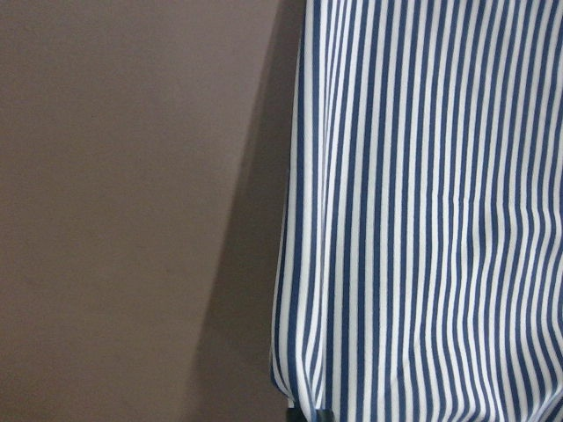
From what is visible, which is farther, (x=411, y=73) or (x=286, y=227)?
(x=411, y=73)

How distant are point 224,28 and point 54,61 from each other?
7.5cm

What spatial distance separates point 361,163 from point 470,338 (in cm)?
10.5

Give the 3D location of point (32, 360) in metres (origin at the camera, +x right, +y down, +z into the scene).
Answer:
(-0.112, 0.066, 0.183)

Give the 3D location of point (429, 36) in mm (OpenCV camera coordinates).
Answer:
(71, -85, 196)

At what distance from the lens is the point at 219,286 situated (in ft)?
0.626

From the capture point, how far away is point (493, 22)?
0.656 feet

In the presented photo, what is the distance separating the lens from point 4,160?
17.6 cm

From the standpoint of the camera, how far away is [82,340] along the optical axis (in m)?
0.185

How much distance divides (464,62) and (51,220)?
0.682ft

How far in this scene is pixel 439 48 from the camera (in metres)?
0.198

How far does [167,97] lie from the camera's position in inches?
7.19

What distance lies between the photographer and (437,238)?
201 mm

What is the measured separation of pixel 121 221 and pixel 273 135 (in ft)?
0.258

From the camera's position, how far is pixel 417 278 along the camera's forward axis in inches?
7.85

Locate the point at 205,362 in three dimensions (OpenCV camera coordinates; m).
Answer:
(-0.036, 0.070, 0.193)

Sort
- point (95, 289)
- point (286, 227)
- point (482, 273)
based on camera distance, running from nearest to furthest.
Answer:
1. point (286, 227)
2. point (95, 289)
3. point (482, 273)

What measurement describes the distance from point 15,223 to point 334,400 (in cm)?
16.5

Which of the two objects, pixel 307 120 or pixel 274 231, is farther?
pixel 274 231

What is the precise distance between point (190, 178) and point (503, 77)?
0.162m

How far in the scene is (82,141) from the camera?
18.0cm

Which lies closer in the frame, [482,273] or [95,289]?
[95,289]

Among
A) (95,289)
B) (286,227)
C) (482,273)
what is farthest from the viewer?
(482,273)
